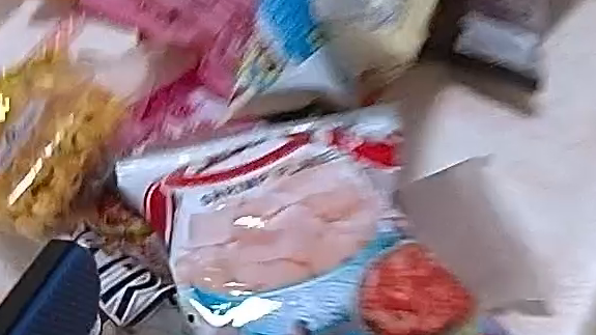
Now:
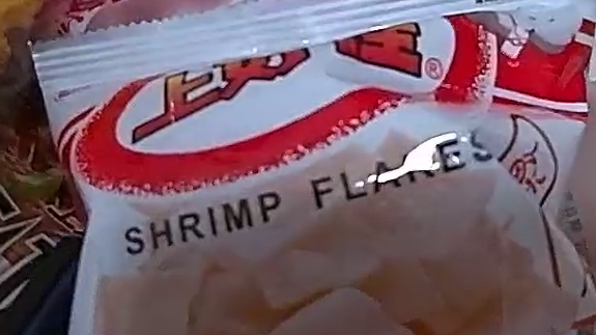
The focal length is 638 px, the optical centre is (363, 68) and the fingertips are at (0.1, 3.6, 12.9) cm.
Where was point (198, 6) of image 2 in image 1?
[202, 143]
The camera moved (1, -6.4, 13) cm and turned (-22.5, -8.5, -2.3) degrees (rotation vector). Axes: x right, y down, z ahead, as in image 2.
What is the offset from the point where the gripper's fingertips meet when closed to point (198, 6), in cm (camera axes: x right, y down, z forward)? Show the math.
In image 1: (202, 143)
Lens distortion: small
Without the rotation = (202, 143) rotated by (22.5, 8.5, 2.3) degrees = (299, -116)
Shift in y = -116 − 6 = -122 px
Pixels from centre = -116 − 68 = -184 px
Depth = (focal length × move down − pixels from centre × move ahead) / shift = (638 × (-6.4) − (-184) × 13) / (-122) = (-4083.2 − (-2392)) / (-122) = -1691.2 / (-122) = 13.9 cm
Right of the camera = (x − centre x) × depth / focal length = (198 − 363) × 13.9 / 638 = -3.6 cm
Down from the camera = (y − centre y) × depth / focal length = (6 − 68) × 13.9 / 638 = -1.4 cm
Offset = (right, down, depth) − fingertips = (-3.6, -1.4, 13.9) − (0.1, 3.6, 12.9) = (-3.7, -5.0, 1.0) cm
Between the fingers? no
